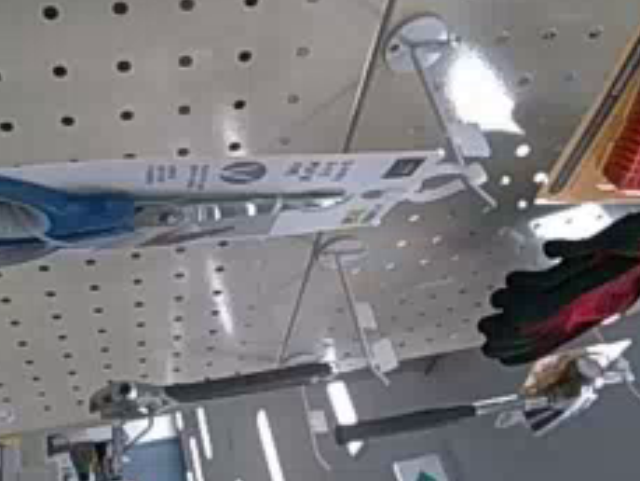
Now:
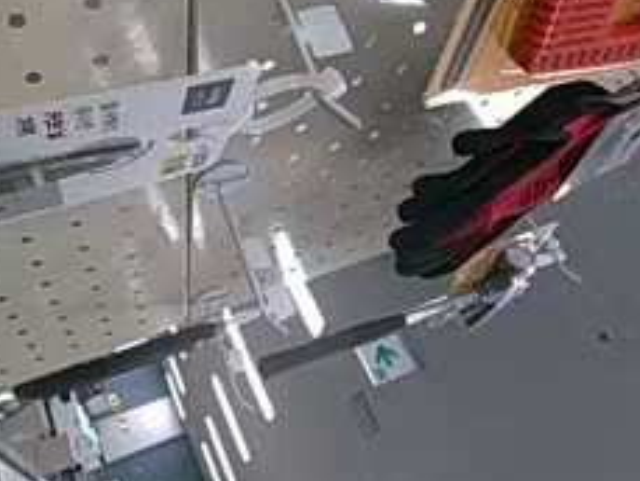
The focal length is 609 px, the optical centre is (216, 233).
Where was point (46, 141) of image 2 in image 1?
[297, 181]
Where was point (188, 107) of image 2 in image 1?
[390, 173]
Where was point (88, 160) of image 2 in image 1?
[313, 200]
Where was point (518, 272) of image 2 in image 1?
[587, 381]
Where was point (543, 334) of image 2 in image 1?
out of view
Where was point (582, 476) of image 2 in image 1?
out of view
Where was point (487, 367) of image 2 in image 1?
out of view
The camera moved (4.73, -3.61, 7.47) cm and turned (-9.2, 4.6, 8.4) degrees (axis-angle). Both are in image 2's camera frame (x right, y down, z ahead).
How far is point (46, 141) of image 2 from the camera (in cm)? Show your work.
Match in image 1: (297, 181)
Lens distortion: small
With the camera's turn undone = (297, 181) rotated by (9.2, -4.6, -8.4) degrees = (233, 73)
Parallax in x = 233 − 46 = 187 px
Pixels from centre = 233 − 216 = 17 px
Depth = (focal length × move right − pixels from centre × move ahead) ÷ parallax = (609 × 4.73 − 17 × 7.47) ÷ 187 = (2880.57 − 126.99) ÷ 187 = 2753.58 ÷ 187 = 14.7 cm
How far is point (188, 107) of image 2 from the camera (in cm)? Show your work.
Match in image 1: (390, 173)
Lens distortion: small
With the camera's turn undone = (390, 173) rotated by (9.2, -4.6, -8.4) degrees = (325, 52)
Parallax in x = 325 − 188 = 137 px
Pixels from centre = 325 − 216 = 109 px
Depth = (focal length × move right − pixels from centre × move ahead) ÷ parallax = (609 × 4.73 − 109 × 7.47) ÷ 137 = (2880.57 − 814.23) ÷ 137 = 2066.34 ÷ 137 = 15.1 cm
